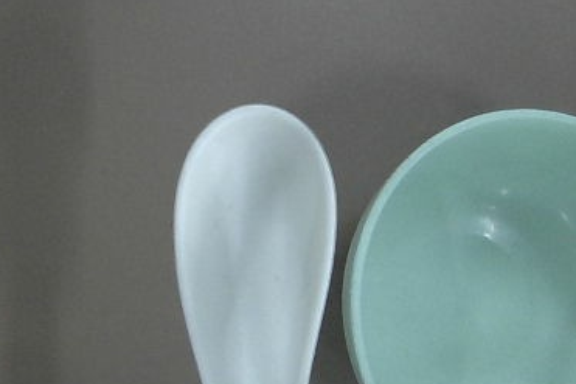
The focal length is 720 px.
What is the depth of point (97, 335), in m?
0.27
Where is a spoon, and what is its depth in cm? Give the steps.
Position in the image: (256, 213)
Edge pixels: (182, 300), (325, 300)
Apparent size = 325 - 182 = 143 px
Real size: about 3.4 cm
Distance from the camera = focal length * real size / apparent size = 720 * 3.4 / 143 = 17.1 cm
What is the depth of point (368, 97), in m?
0.30
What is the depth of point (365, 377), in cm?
21.9
